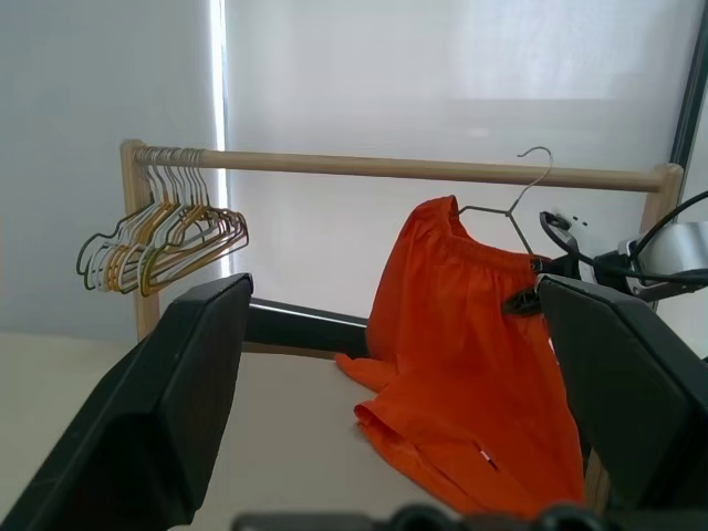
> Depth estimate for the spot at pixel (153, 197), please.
0.73 m
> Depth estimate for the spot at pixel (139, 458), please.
0.06 m
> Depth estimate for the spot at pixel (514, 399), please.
0.52 m
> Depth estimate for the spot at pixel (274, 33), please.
1.13 m
